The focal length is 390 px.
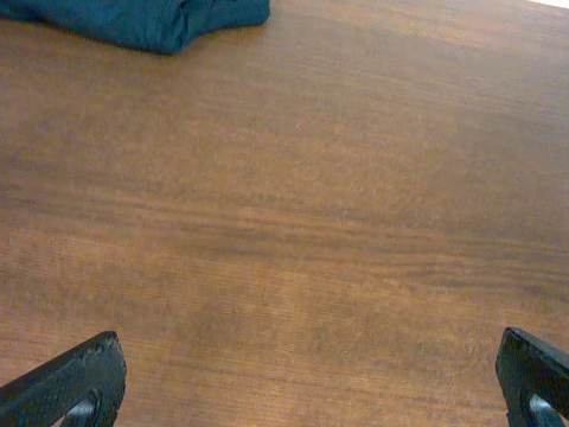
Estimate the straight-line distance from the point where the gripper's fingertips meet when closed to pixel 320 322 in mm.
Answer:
100

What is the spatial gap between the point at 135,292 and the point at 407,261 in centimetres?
14.5

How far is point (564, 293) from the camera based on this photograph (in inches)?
8.35

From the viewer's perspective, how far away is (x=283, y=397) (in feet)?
0.558

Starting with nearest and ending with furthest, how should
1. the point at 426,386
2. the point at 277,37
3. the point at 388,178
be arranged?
the point at 426,386 < the point at 388,178 < the point at 277,37

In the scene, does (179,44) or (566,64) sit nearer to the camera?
(179,44)

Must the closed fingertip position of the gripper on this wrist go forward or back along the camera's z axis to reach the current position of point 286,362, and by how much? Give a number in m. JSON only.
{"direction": "forward", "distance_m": 0.084}

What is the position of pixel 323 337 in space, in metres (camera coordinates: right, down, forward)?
(0.019, 0.061, 0.187)

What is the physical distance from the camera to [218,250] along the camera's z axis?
21.1 cm

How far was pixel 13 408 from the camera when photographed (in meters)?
0.065

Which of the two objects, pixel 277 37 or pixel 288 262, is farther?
pixel 277 37

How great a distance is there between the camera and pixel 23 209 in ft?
0.709

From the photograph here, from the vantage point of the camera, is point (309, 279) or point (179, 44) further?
point (179, 44)

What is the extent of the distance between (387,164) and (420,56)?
0.155m

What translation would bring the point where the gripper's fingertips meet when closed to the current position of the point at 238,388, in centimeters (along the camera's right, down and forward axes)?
(-2.7, 4.3, 7.6)

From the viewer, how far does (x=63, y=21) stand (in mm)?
299

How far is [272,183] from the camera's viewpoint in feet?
0.795

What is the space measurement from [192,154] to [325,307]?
129 mm

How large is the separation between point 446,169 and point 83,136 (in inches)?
9.51

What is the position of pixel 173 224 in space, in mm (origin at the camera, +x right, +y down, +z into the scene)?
(-61, 6, 219)

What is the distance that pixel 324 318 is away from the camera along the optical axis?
19.3 centimetres

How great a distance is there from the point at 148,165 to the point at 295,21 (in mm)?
216

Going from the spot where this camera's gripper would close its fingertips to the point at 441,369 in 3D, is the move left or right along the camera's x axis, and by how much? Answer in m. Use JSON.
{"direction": "right", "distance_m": 0.070}

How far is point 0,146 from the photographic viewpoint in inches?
9.49

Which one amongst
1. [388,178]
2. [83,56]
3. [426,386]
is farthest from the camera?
[83,56]

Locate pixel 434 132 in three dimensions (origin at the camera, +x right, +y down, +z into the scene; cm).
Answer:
(11.5, -6.2, 28.7)
